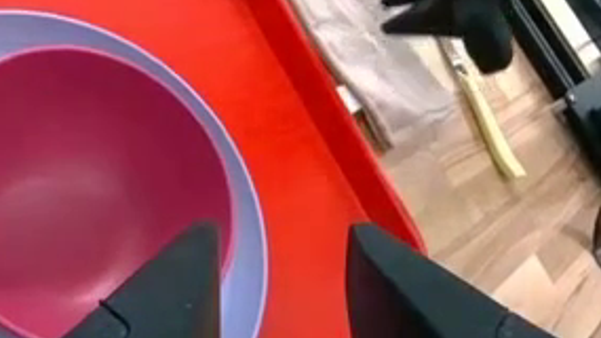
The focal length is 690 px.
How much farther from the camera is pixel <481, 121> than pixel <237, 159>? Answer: approximately 26.2 cm
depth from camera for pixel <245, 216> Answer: approximately 42.3 cm
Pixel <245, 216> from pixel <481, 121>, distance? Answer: approximately 35.1 cm
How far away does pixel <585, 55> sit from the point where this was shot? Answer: approximately 87.9 cm
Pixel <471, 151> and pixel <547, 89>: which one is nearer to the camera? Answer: pixel <471, 151>
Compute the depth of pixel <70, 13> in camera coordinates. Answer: approximately 43.8 cm
